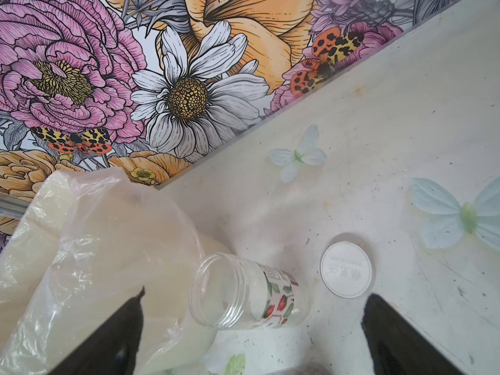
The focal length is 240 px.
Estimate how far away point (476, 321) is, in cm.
23.3
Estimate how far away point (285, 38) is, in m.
0.439
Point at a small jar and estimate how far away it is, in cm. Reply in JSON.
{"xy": [244, 295], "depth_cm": 22.5}
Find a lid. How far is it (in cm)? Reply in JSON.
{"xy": [347, 269], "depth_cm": 30.8}
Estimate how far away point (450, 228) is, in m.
0.273
